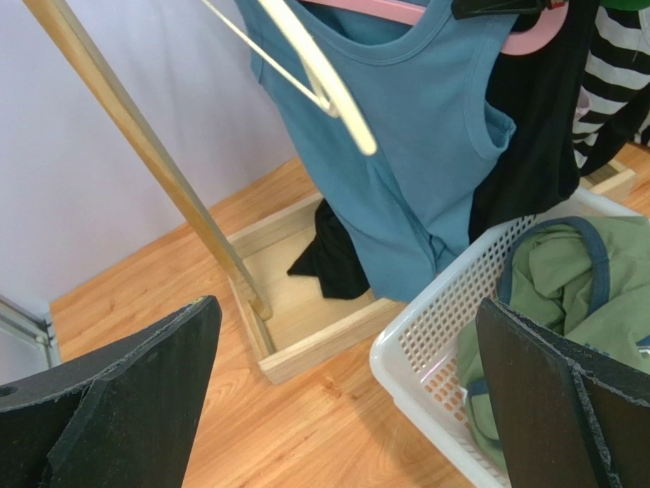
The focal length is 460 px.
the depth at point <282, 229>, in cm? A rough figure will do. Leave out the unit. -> 73
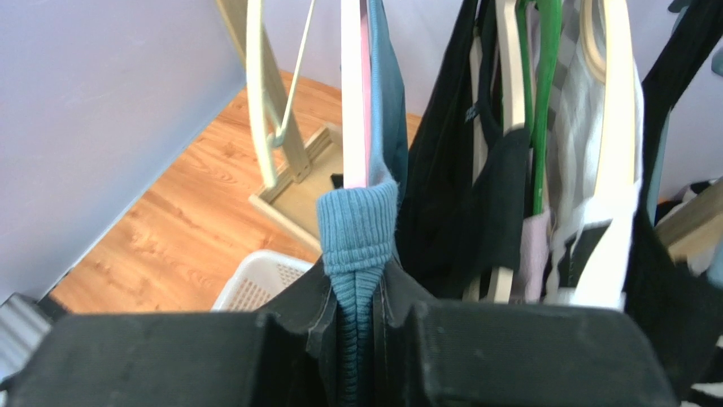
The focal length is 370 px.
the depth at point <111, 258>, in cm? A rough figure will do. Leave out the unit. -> 72
